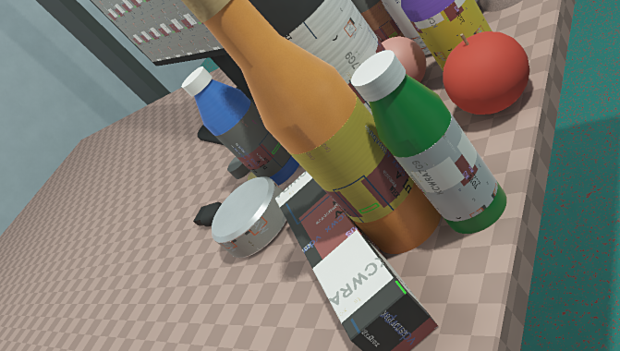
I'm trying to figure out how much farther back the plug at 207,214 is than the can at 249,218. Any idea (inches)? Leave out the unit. 4.4
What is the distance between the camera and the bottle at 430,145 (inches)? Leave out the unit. 12.6
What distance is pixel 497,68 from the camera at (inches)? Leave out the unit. 15.6
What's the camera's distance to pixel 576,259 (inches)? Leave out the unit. 39.9
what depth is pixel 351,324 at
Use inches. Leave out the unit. 12.6
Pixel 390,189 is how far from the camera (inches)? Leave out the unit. 14.3
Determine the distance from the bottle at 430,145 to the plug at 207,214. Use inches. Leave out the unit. 14.3
